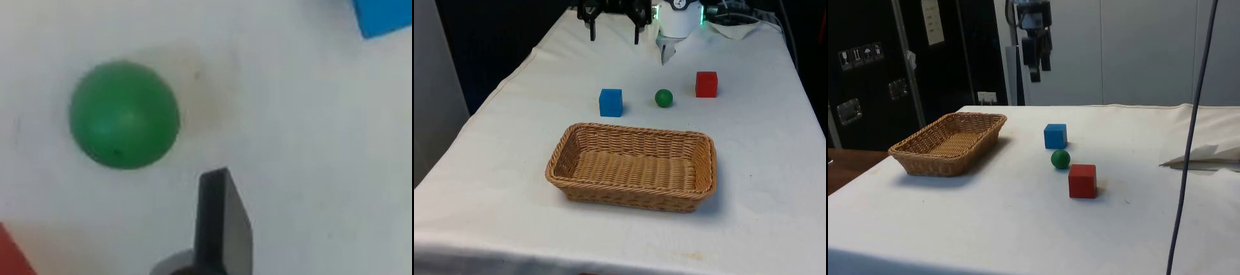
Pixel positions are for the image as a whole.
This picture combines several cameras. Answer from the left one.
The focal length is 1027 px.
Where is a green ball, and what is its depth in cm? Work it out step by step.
Location: (124, 114)
Opposite edges: (70, 114), (178, 114)
Size in pixels = 178 − 70 = 108 px
Physical size ≈ 4.3 cm
Depth = focal length × physical size / size in pixels = 1027 × 4.3 / 108 = 40.9 cm
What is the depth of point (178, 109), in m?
0.445
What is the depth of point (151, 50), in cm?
42.6
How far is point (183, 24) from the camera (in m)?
0.420
